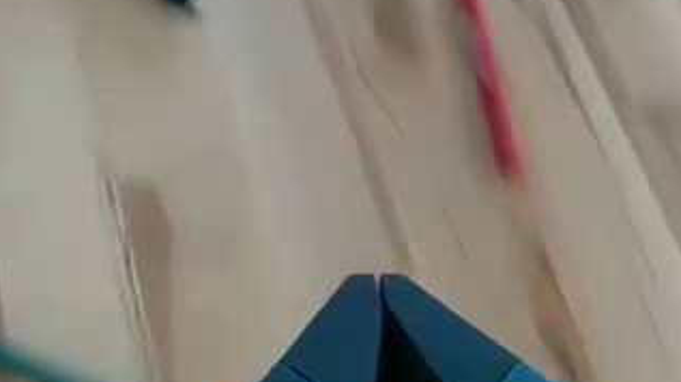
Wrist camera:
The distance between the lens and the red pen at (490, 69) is 256 millimetres.
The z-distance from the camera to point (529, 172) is 243 millimetres.
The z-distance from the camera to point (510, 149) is 245 millimetres.
